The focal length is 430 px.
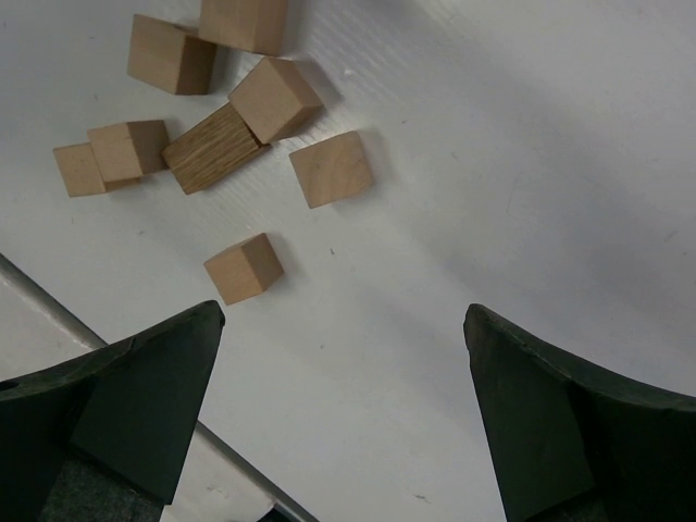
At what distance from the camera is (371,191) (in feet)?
0.79

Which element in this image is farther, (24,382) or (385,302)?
(385,302)

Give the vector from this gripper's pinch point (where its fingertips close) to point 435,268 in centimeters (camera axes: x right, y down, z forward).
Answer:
(5.0, -1.3, 9.7)

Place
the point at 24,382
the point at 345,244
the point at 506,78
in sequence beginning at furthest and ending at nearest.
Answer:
1. the point at 345,244
2. the point at 506,78
3. the point at 24,382

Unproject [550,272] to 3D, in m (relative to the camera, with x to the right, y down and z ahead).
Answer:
(0.105, 0.007, 0.230)

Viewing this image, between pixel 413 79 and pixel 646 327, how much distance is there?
180 mm

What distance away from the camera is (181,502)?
14.95 inches

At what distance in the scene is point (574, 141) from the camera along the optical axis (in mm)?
205

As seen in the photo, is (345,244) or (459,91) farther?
(345,244)

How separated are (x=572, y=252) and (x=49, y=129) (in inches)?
13.19

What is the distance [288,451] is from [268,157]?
8.83 inches

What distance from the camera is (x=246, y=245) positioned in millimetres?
248

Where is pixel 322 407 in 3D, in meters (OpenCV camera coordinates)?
(-0.025, 0.106, 0.305)

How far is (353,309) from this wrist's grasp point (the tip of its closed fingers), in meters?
0.12

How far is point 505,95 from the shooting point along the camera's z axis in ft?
0.68

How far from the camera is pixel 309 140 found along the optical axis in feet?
0.79

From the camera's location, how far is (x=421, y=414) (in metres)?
0.28

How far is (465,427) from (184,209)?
233 millimetres

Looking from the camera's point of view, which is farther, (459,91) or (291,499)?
(291,499)

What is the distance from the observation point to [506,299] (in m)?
0.24

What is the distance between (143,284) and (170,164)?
104mm

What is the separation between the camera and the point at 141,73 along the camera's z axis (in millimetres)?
219

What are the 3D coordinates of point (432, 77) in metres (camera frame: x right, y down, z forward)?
(0.037, -0.090, 0.212)

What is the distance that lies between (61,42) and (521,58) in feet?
0.88

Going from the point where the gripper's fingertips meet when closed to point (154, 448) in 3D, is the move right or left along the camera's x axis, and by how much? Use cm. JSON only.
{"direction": "left", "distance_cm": 4.4}

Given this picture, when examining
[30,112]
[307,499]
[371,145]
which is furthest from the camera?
[307,499]

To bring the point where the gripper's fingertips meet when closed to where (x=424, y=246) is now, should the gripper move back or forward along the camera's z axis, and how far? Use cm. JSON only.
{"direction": "forward", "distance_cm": 9.4}
